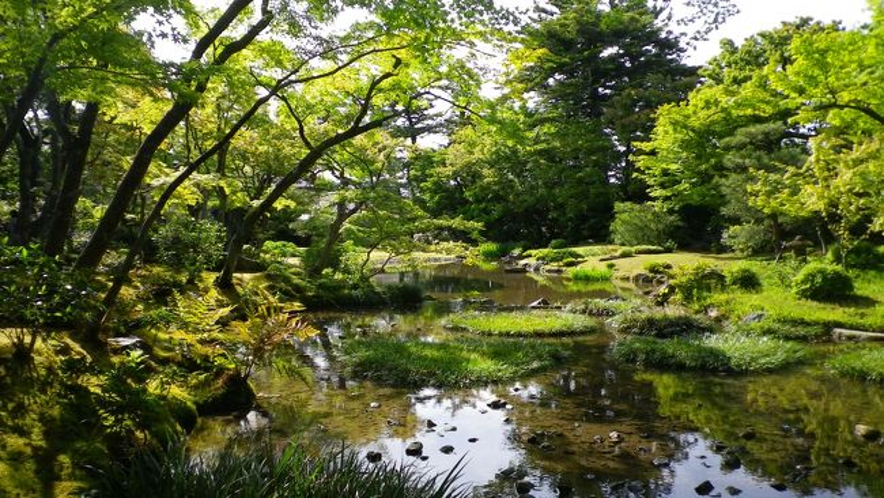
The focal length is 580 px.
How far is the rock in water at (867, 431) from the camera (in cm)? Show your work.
Edges: (853, 428), (881, 437)
Actual span: about 34.8 cm
Span in pixels = sqrt((881 - 853)^2 + (437 - 428)^2) = 29 px
Depth = focal length * actual span / span in pixels = 580 * 34.8 / 29 = 696.0 cm
